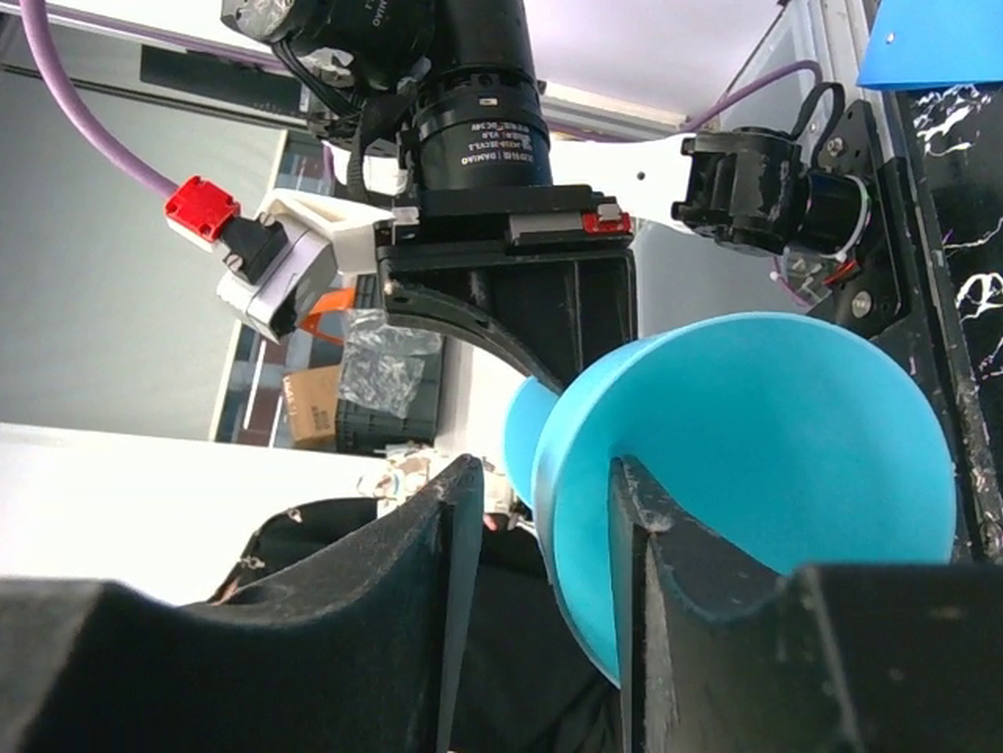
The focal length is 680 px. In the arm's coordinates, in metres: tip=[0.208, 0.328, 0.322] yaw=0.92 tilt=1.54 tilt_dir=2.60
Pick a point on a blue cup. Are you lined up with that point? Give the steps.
Blue cup: at (773, 416)
Going straight down, the gripper lands at: (711, 485)
Offset right in the image ≈ 0.016 m
Offset up in the image ≈ 0.011 m
Image right, in the arm's axes = (cos(yaw), sin(yaw)) = (cos(0.92), sin(0.92)) = (0.606, 0.796)
Image up, in the arm's axes = (-sin(yaw), cos(yaw)) = (-0.796, 0.606)
Move = offset right · image right + offset up · image up = 0.016 · (0.606, 0.796) + 0.011 · (-0.796, 0.606) = (0.001, 0.019) m
New position = tip + move = (0.208, 0.328) + (0.001, 0.019) = (0.209, 0.347) m
Distance to move = √(0.001² + 0.019²) = 0.019 m
Lined up (within 0.02 m)? 0.019 < 0.02, so yes
